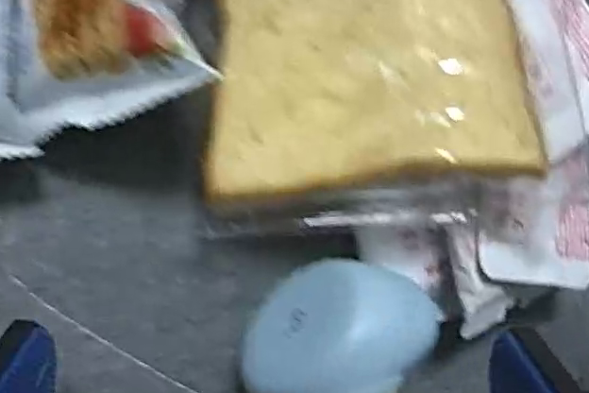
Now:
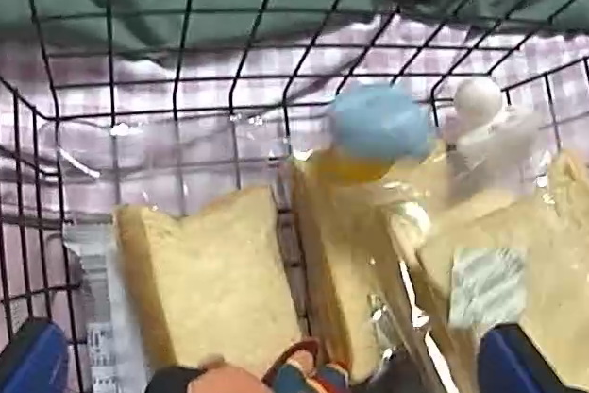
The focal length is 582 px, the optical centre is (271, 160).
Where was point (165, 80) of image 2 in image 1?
out of view
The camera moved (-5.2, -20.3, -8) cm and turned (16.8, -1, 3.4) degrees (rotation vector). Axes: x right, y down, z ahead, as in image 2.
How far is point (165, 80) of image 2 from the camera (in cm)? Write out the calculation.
Same point in image 1: out of view, so can't triangulate
Estimated depth ≈ 27.9 cm
